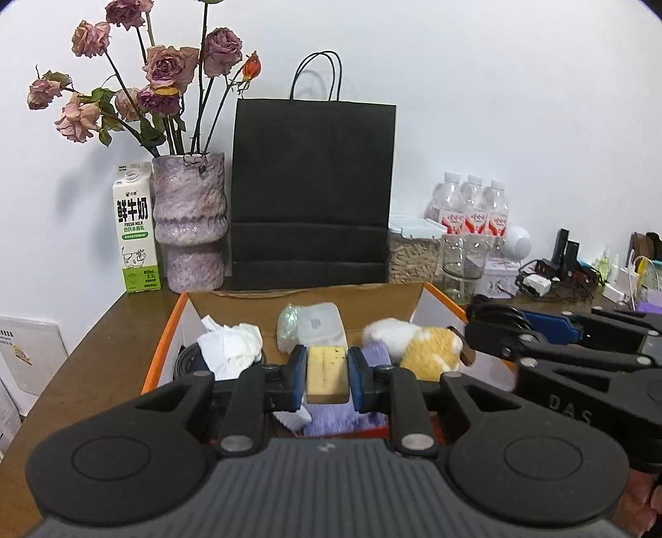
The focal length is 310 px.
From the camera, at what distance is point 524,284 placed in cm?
59.3

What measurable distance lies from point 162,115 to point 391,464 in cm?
46.3

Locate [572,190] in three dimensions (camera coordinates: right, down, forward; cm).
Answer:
(67.4, -23.9, 63.1)

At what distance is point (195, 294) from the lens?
36.1 cm

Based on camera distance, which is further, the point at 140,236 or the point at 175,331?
the point at 140,236

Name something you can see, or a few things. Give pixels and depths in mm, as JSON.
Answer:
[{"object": "open box", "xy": [166, 331], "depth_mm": 271}]

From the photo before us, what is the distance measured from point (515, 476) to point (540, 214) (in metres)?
0.819

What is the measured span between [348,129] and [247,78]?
0.185 meters

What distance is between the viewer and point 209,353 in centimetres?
24.7

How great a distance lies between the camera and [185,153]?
1.348ft

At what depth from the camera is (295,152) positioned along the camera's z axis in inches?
17.56

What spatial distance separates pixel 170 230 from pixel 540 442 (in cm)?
50.9

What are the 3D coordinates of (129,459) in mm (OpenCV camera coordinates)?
(-40, 37, 45)

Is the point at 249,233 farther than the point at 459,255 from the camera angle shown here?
No

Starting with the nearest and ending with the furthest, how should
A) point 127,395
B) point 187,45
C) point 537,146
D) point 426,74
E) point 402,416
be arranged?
point 402,416 < point 127,395 < point 187,45 < point 426,74 < point 537,146

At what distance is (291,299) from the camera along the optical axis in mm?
388

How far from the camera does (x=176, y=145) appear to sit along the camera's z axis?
0.402 meters

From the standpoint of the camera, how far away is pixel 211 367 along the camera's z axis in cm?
23.8
